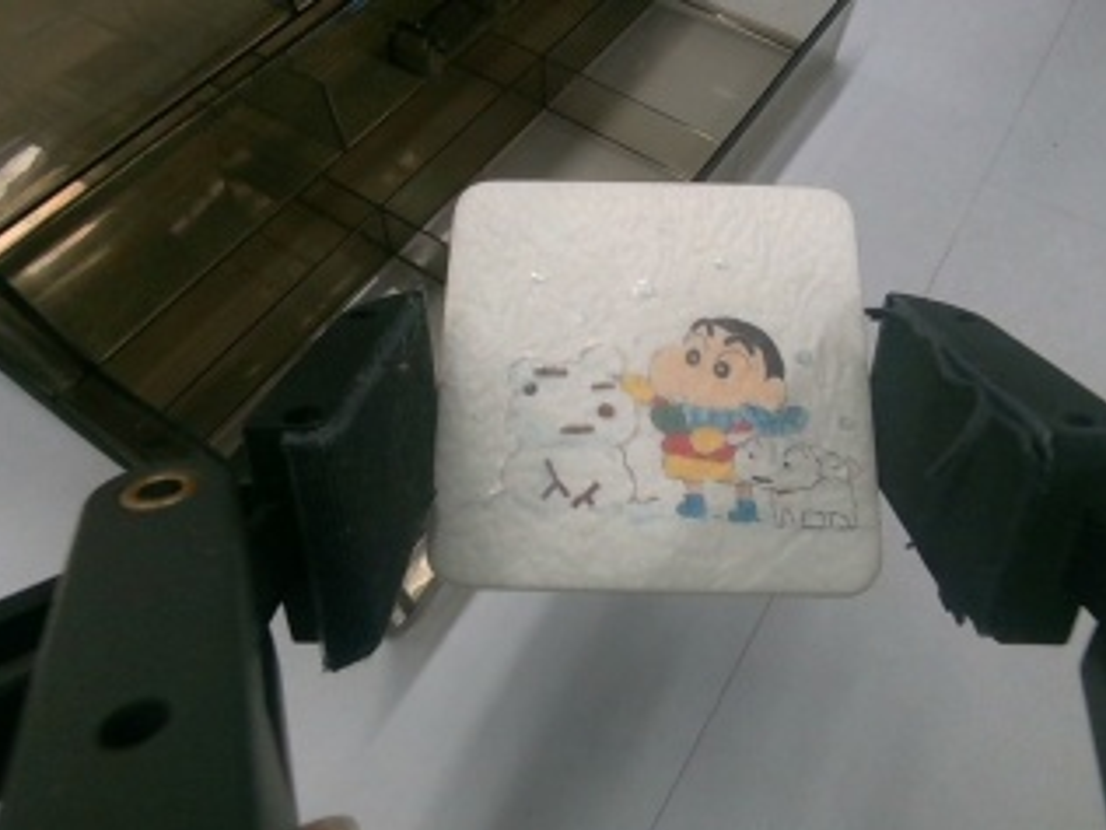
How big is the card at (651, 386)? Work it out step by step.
True span ≈ 5.2 cm
Endpoints: (442, 383), (865, 391)
Span in pixels = √((865 - 442)² + (391 - 383)²) = 423 px
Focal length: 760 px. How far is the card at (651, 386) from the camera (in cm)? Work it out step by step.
Distance from the camera = focal length · true span / span in pixels = 760 · 5.2 / 423 = 9.3 cm
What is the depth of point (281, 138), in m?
0.159
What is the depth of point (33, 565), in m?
0.166
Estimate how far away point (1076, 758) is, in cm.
15.0
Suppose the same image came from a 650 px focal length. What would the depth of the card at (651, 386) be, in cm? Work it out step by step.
Distance from the camera = focal length · true span / span in pixels = 650 · 5.2 / 423 = 8.0 cm
